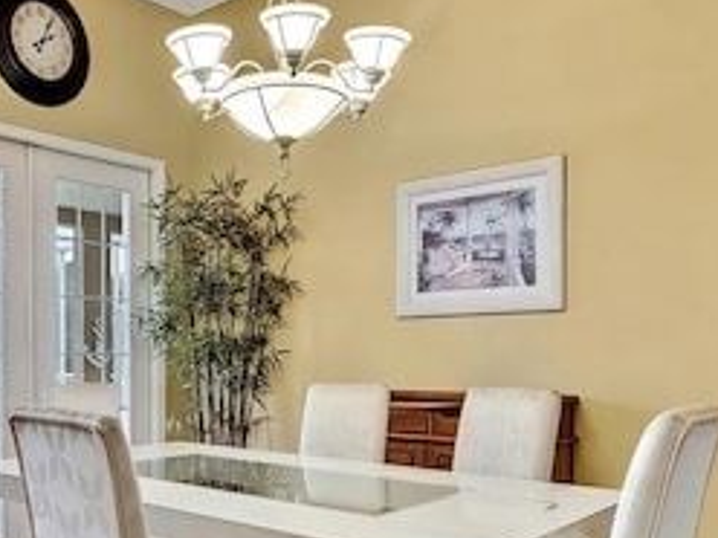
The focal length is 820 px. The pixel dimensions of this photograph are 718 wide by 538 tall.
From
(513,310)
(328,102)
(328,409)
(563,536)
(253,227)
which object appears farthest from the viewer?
(253,227)

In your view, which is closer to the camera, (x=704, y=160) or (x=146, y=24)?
(x=704, y=160)

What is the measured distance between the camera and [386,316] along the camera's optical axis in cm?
431

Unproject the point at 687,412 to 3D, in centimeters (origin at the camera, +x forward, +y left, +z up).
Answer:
(173, -60, -29)

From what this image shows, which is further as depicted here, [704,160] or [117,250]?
[117,250]

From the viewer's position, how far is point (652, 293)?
3.69 meters

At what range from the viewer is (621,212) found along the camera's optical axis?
378 centimetres

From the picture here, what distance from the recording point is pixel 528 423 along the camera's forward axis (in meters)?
2.90

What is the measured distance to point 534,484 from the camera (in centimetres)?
246

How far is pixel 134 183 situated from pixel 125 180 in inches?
2.9

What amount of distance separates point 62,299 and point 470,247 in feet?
7.19

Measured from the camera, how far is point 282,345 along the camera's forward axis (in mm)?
4679

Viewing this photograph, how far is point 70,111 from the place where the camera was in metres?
4.49

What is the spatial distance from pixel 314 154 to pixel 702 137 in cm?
187

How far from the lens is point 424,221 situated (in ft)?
13.9

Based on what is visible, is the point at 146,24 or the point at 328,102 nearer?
the point at 328,102

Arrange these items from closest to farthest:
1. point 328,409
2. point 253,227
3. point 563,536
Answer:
point 563,536 < point 328,409 < point 253,227

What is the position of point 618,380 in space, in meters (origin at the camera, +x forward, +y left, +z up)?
(3.70, -1.03, -0.49)

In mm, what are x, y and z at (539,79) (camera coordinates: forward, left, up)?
(4029, -744, 817)

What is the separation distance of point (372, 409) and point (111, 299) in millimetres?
2120

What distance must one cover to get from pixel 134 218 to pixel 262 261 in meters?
0.88

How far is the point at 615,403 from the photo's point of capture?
12.1ft

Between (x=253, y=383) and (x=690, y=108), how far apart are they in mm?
2379
